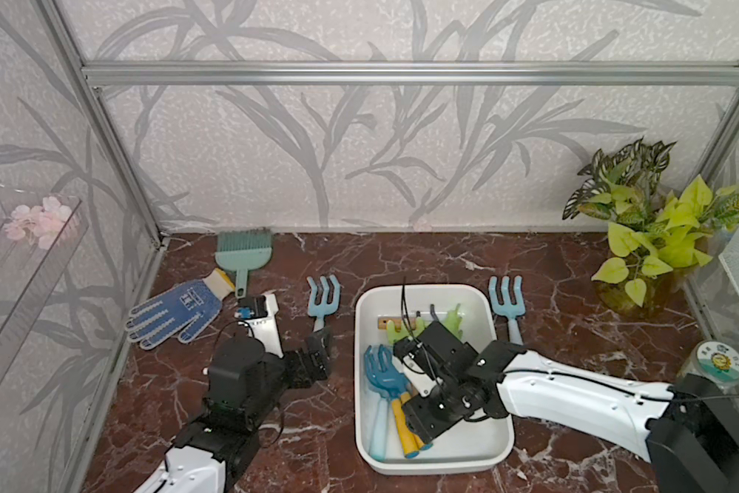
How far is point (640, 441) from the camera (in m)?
0.496
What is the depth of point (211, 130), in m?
1.074
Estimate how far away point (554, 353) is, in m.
1.036
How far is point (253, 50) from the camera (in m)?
0.949
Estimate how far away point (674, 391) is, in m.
0.508
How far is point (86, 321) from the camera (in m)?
1.013
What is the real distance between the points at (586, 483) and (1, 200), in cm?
98.5
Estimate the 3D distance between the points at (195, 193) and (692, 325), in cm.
106.7
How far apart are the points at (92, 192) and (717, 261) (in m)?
1.137
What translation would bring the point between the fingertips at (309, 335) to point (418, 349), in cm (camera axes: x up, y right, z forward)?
-0.4, 16.3, -13.3
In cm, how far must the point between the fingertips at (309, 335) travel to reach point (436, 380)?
23.2
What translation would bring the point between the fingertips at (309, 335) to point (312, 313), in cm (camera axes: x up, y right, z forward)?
2.0, -2.9, 23.2
